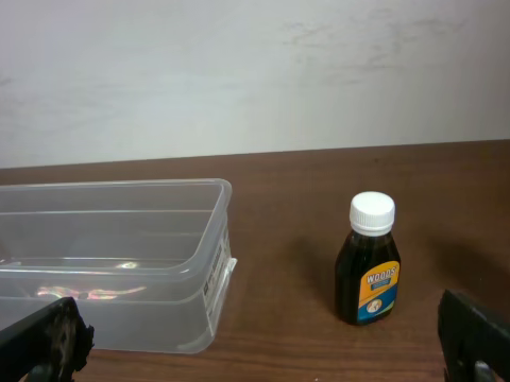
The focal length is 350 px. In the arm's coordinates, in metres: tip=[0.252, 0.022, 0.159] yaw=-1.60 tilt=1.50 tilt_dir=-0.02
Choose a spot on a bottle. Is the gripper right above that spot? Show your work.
Bottle: pixel (368, 261)
Spot straight below the gripper: below the picture
Error right in the picture ~ 0.078 m
Error up in the picture ~ 0.131 m
Picture right, in the arm's axes = (cos(yaw), sin(yaw)) = (cos(-1.60), sin(-1.60)) = (-0.029, -1.000)
Picture up, in the arm's axes = (-sin(yaw), cos(yaw)) = (1.000, -0.029)
Move = error right * picture right + error up * picture up = 0.078 * (-0.029, -1.000) + 0.131 * (1.000, -0.029) = (0.129, -0.082) m
Goal = tip + move = (0.252, 0.022) + (0.129, -0.082) = (0.381, -0.060) m
Length of the move = sqrt(0.129**2 + (-0.082)**2) = 0.153 m
Lined up (within 0.02 m)? 0.153 >= 0.02, so no
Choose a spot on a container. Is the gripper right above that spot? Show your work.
Container: pixel (117, 244)
Spot straight below the gripper: below the picture
Error right in the picture ~ -0.165 m
Error up in the picture ~ 0.244 m
Picture right, in the arm's axes = (cos(yaw), sin(yaw)) = (cos(-1.60), sin(-1.60)) = (-0.029, -1.000)
Picture up, in the arm's axes = (-sin(yaw), cos(yaw)) = (1.000, -0.029)
Move = error right * picture right + error up * picture up = -0.165 * (-0.029, -1.000) + 0.244 * (1.000, -0.029) = (0.249, 0.158) m
Goal = tip + move = (0.252, 0.022) + (0.249, 0.158) = (0.501, 0.180) m
Length of the move = sqrt(0.249**2 + 0.158**2) = 0.295 m
Lined up (within 0.02 m)? 0.295 >= 0.02, so no
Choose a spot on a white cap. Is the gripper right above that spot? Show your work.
White cap: pixel (372, 206)
Spot straight below the gripper: below the picture
Error right in the picture ~ 0.082 m
Error up in the picture ~ 0.141 m
Picture right, in the arm's axes = (cos(yaw), sin(yaw)) = (cos(-1.60), sin(-1.60)) = (-0.029, -1.000)
Picture up, in the arm's axes = (-sin(yaw), cos(yaw)) = (1.000, -0.029)
Move = error right * picture right + error up * picture up = 0.082 * (-0.029, -1.000) + 0.141 * (1.000, -0.029) = (0.139, -0.086) m
Goal = tip + move = (0.252, 0.022) + (0.139, -0.086) = (0.391, -0.064) m
Length of the move = sqrt(0.139**2 + (-0.086)**2) = 0.163 m
Lined up (within 0.02 m)? 0.163 >= 0.02, so no
